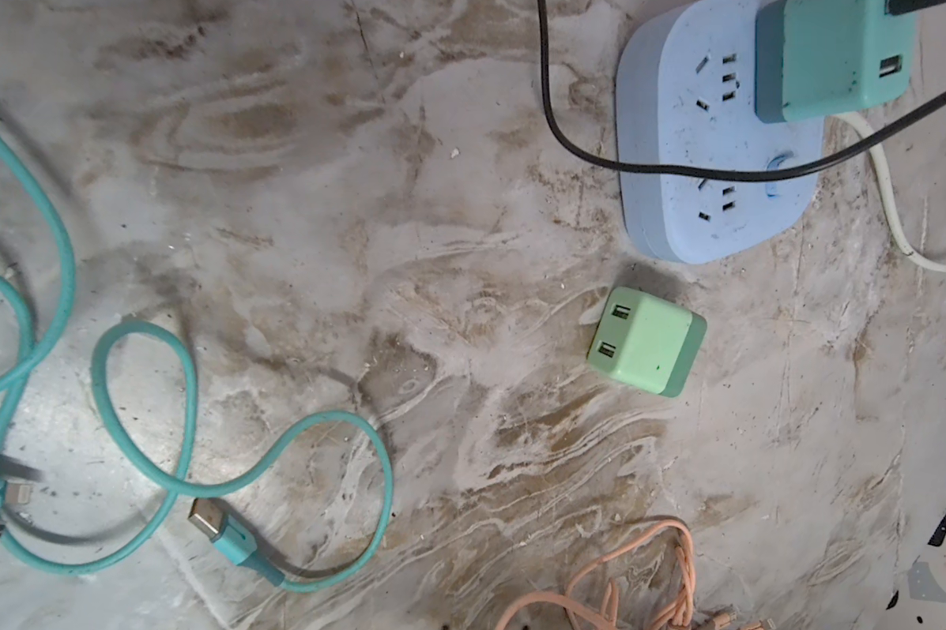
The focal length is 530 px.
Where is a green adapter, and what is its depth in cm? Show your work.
Location: (646, 343)
Edge pixels: (598, 324), (693, 361)
Size in pixels = sqrt((693 - 598)^2 + (361 - 324)^2) = 102 px
Physical size: about 5.0 cm
Distance from the camera = focal length * physical size / size in pixels = 530 * 5.0 / 102 = 26.0 cm
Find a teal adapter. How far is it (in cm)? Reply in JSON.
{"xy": [831, 47], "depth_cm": 19.0}
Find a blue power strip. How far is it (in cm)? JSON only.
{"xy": [671, 126], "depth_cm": 21.2}
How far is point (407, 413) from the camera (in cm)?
23.7
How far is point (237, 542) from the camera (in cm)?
21.0
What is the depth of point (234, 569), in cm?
22.6
